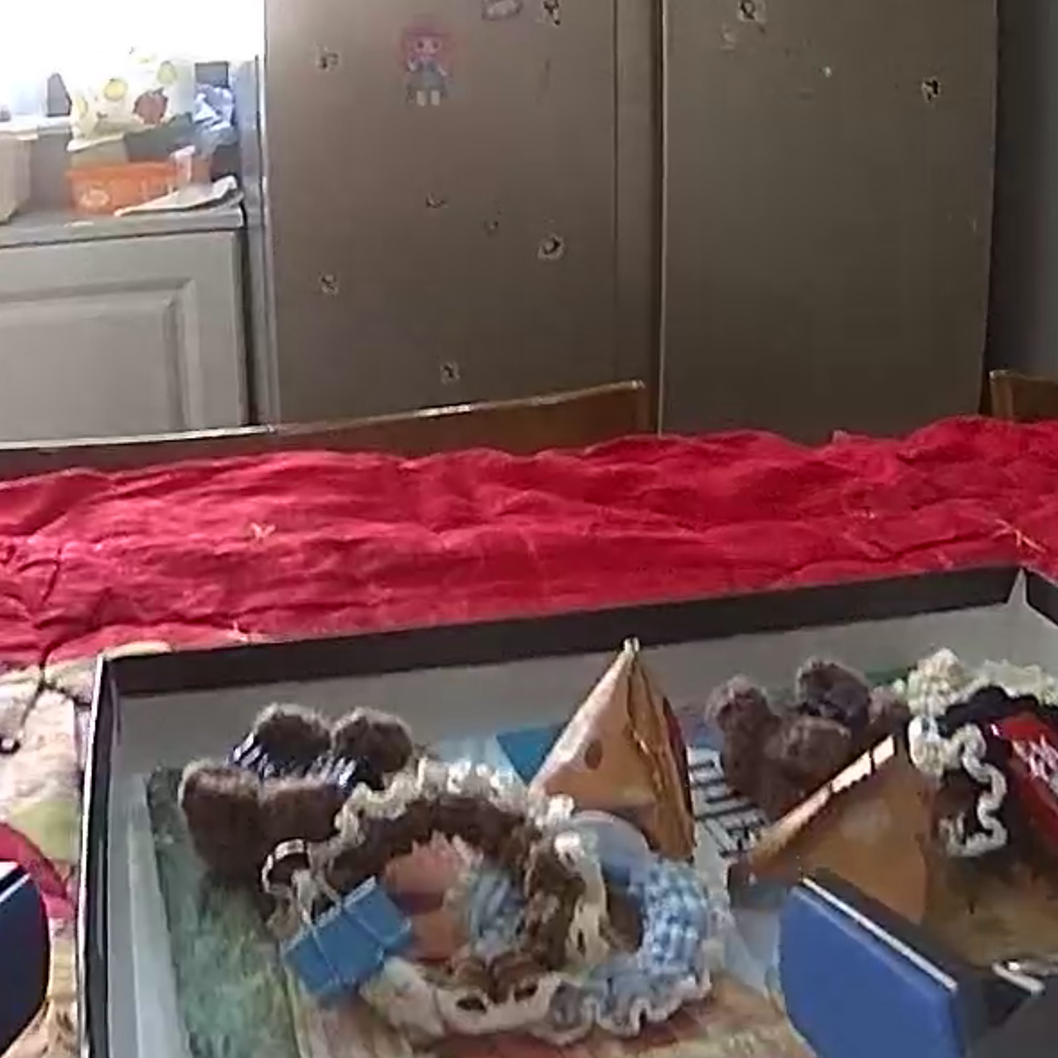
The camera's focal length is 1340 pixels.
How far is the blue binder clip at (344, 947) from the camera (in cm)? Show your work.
Actual size: about 2.7 cm
Edge pixels: (298, 984), (399, 905)
Size in pixels = sqrt((399 - 298)^2 + (984 - 905)^2) = 128 px
Distance from the camera = focal length * actual size / size in pixels = 1340 * 2.7 / 128 = 28.3 cm
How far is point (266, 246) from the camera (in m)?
1.46
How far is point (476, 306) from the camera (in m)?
1.48
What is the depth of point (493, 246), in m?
1.47
